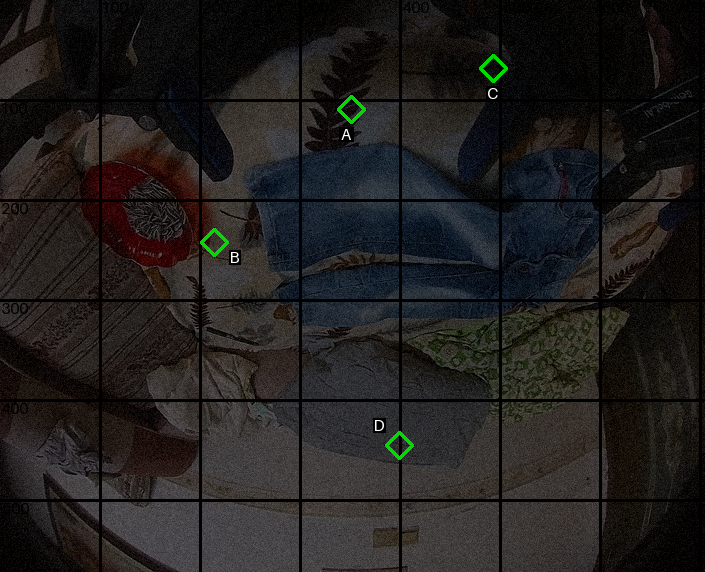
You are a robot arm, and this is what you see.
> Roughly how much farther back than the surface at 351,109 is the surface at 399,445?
0.394 meters.
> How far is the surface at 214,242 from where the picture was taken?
0.390 meters.
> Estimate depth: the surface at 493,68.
0.198 meters.
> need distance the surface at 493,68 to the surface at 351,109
0.162 meters.
